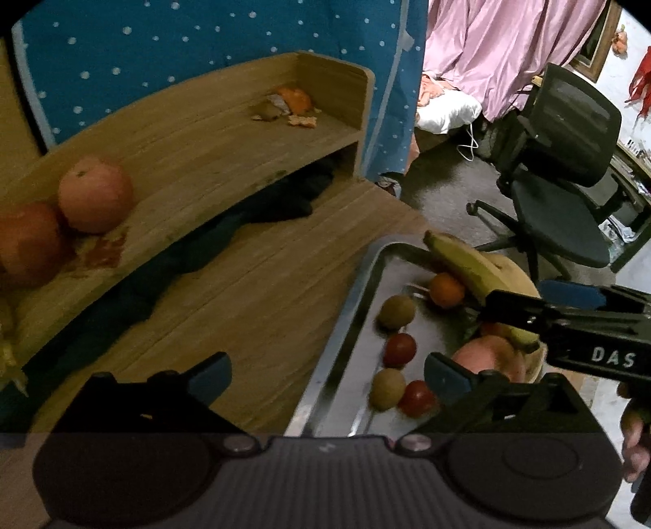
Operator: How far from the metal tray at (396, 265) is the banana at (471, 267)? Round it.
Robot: 8 centimeters
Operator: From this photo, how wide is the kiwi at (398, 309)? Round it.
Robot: Something like 3 centimeters.
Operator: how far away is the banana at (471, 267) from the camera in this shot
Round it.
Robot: The camera is 23 centimeters from the banana at (471, 267).
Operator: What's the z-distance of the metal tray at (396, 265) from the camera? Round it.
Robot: The depth is 28 centimeters.
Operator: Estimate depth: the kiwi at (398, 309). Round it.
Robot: I'd estimate 24 centimeters.
